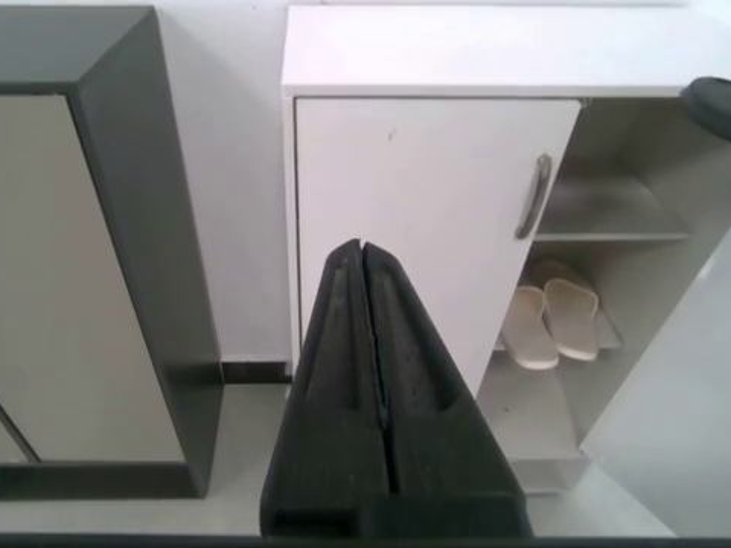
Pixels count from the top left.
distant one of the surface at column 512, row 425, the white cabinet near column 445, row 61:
the surface at column 512, row 425
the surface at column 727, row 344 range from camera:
0.620 metres
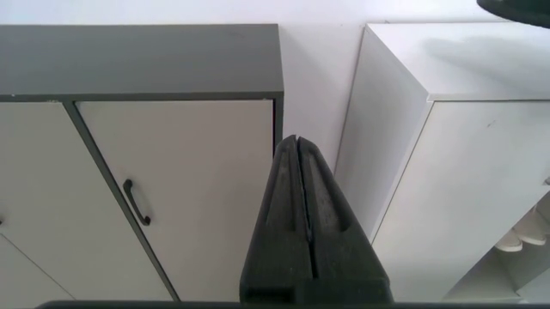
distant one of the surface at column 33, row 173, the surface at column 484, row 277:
the surface at column 484, row 277
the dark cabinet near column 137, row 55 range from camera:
0.412 metres
